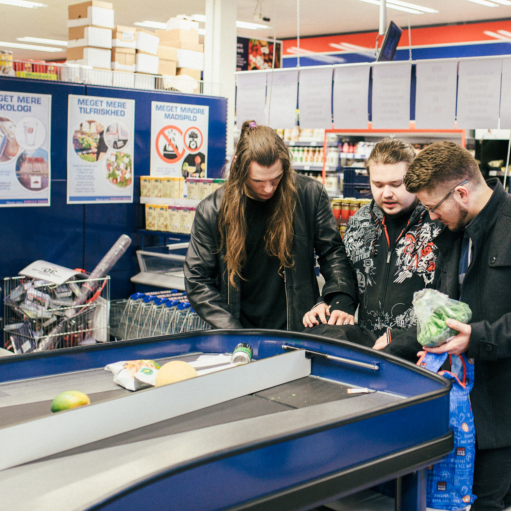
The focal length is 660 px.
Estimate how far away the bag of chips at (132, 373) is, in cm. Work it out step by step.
Edges: (104, 368), (158, 364)
Real size ~ 16.1 cm
Size in the image = sqrt((158 - 104)**2 + (368 - 364)**2) = 54 px
Distance from the camera = focal length * real size / size in the image = 660 * 16.1 / 54 = 196.8 cm
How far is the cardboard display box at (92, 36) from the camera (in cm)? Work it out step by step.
Edges: (69, 36), (111, 37)
Real size ~ 38.4 cm
Size in the image = sqrt((111 - 69)**2 + (37 - 36)**2) = 42 px
Distance from the camera = focal length * real size / size in the image = 660 * 38.4 / 42 = 603.4 cm
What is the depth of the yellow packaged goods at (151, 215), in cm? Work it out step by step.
Edges: (151, 204), (151, 230)
Real size ~ 21.4 cm
Size in the image = 230 - 204 = 26 px
Distance from the camera = focal length * real size / size in the image = 660 * 21.4 / 26 = 543.2 cm
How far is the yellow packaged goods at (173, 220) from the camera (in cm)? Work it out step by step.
Edges: (174, 206), (174, 232)
Real size ~ 21.0 cm
Size in the image = 232 - 206 = 26 px
Distance from the camera = focal length * real size / size in the image = 660 * 21.0 / 26 = 533.1 cm
